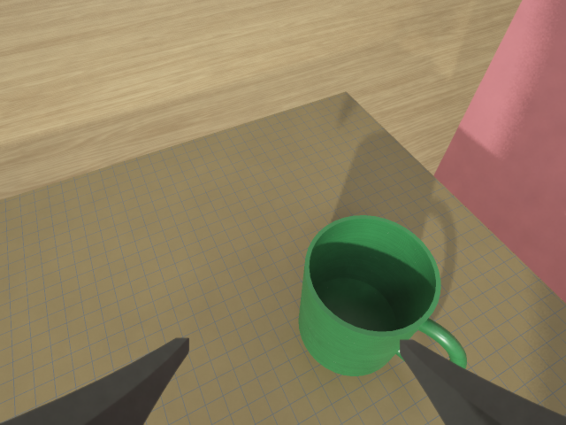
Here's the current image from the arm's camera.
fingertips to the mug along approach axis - 17.6 cm
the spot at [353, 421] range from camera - 26.1 cm
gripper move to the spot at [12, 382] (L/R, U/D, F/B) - left: 22.0 cm / down: 7.9 cm / forward: 12.7 cm
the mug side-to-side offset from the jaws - right: 6.8 cm
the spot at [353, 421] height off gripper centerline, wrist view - down: 10.1 cm
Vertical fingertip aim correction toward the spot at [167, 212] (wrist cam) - up
